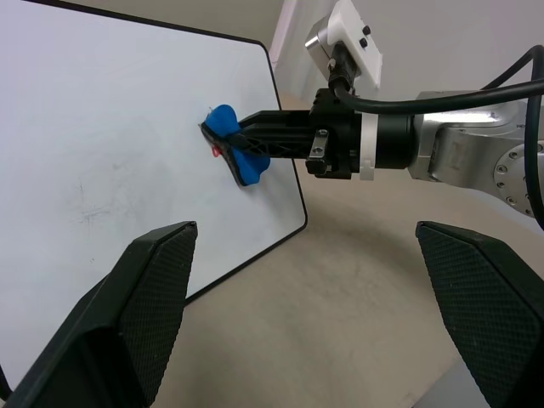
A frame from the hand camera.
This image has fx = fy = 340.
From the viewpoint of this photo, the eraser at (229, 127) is 11 in away.
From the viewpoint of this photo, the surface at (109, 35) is 8 in away.
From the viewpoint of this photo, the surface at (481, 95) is 6 in away.
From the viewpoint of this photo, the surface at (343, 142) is 9 in away.
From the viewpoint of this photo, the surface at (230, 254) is 11 in away.
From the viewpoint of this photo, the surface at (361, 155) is 9 in away.
